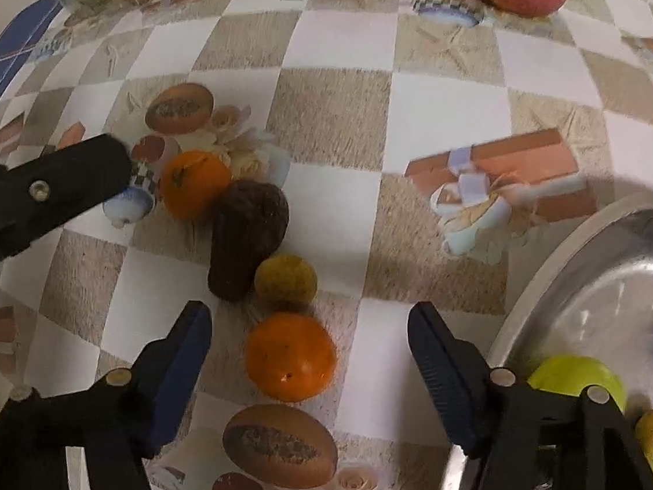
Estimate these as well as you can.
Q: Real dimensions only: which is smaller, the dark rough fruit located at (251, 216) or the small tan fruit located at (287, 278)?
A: the small tan fruit
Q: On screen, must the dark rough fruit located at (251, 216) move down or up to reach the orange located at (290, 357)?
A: down
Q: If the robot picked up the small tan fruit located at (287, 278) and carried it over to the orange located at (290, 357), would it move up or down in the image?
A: down
